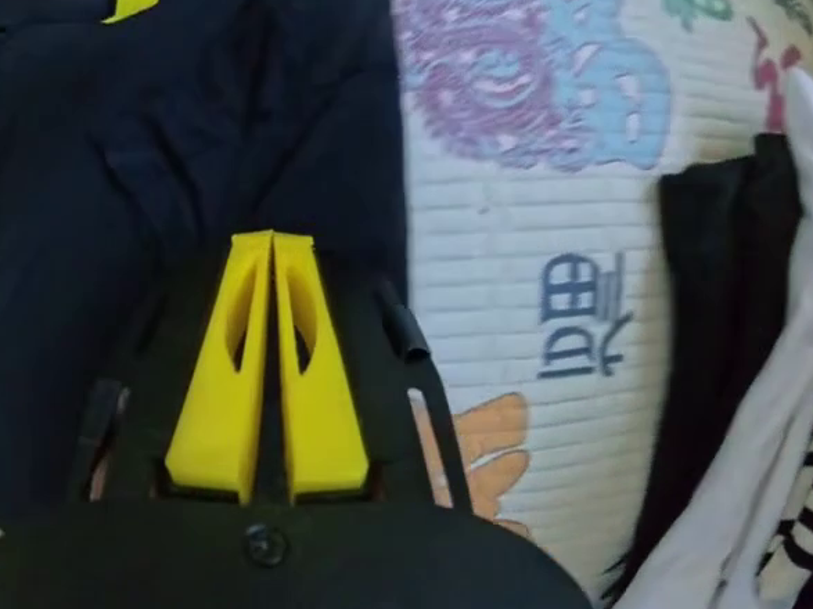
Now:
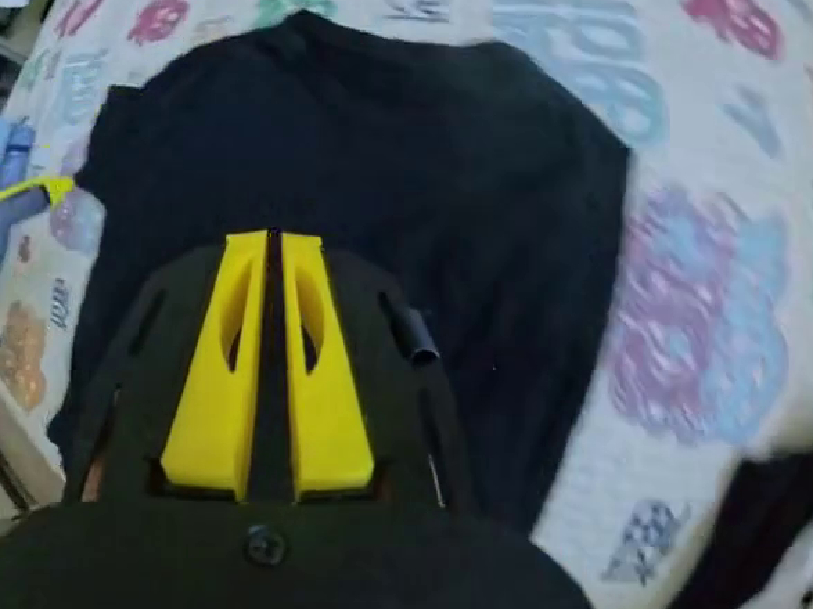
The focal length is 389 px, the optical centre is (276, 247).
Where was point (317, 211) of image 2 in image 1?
[101, 77]
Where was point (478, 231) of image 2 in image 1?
[245, 28]
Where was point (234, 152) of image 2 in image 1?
[32, 63]
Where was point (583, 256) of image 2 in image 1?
[361, 11]
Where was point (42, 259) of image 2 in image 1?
out of view
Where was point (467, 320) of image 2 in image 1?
[252, 111]
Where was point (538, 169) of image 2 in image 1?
out of view
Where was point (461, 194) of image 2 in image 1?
[225, 5]
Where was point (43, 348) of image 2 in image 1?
out of view
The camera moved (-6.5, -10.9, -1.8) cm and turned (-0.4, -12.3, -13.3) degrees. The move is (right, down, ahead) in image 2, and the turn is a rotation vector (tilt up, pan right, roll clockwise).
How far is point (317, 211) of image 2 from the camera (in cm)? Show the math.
Match in image 1: (101, 77)
Lens distortion: too large to triangulate
Depth ≈ 26.6 cm
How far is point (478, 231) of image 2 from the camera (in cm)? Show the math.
Match in image 1: (245, 28)
Lens distortion: too large to triangulate
Depth ≈ 20.9 cm
